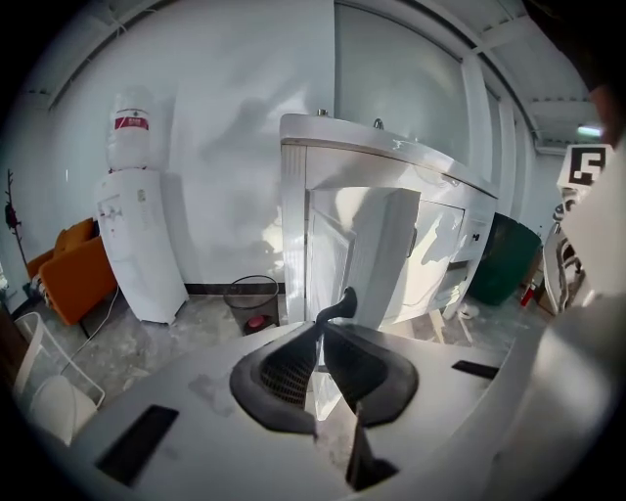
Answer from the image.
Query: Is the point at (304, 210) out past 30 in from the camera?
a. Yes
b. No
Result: b
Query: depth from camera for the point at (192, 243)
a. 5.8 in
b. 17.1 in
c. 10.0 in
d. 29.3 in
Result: d
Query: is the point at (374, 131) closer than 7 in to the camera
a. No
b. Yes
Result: a
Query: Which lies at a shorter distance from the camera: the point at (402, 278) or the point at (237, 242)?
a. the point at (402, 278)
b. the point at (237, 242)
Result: a
